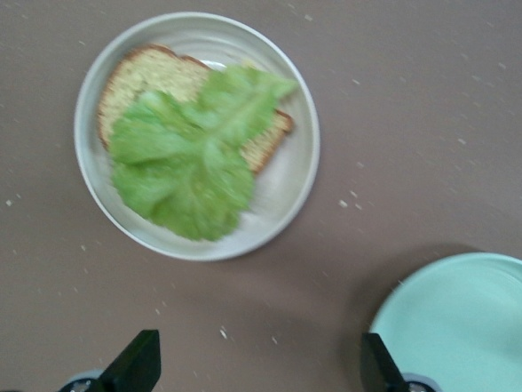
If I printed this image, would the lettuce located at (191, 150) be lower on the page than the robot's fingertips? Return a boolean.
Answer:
false
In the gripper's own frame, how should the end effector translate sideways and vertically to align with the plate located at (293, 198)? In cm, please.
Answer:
1.8 centimeters to the right / 5.8 centimeters up
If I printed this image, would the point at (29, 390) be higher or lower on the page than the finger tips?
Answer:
lower
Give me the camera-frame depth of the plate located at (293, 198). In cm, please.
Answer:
approx. 29.8 centimeters
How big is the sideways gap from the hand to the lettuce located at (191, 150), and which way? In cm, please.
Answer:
6.5 centimeters to the left
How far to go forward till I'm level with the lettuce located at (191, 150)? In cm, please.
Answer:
approx. 12.5 centimeters
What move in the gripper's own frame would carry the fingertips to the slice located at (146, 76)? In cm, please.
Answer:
10.1 centimeters to the left / 15.8 centimeters up / 13.3 centimeters forward
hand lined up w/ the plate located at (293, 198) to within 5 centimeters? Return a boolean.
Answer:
false
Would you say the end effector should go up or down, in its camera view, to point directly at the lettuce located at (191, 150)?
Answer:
up
